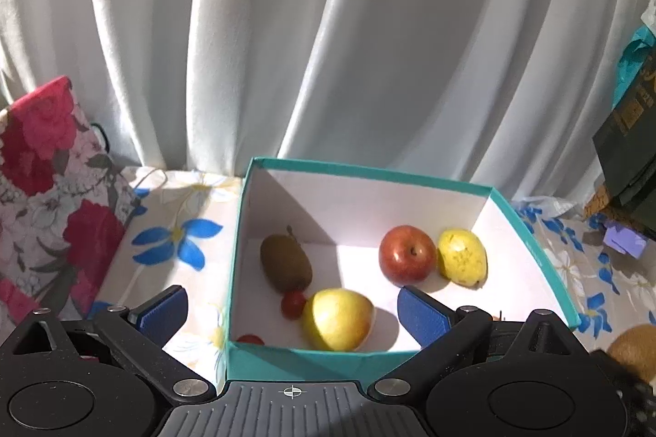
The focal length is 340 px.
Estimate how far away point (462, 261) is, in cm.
34.5
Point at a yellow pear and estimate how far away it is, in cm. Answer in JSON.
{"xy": [337, 317], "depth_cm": 26.1}
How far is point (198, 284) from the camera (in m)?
0.332
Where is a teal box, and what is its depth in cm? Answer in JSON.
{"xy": [339, 210], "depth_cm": 37.3}
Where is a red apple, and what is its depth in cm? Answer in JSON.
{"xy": [408, 253], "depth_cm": 33.8}
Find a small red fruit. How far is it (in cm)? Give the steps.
Pixel: (294, 300)
Opposite edges: (287, 318), (297, 291)
Apparent size = √((297 − 287)² + (318 − 291)²) = 29 px
Real size ≈ 2.7 cm
Distance from the camera = focal length × real size / apparent size = 340 × 2.7 / 29 = 31.7 cm
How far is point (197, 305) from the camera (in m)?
0.311
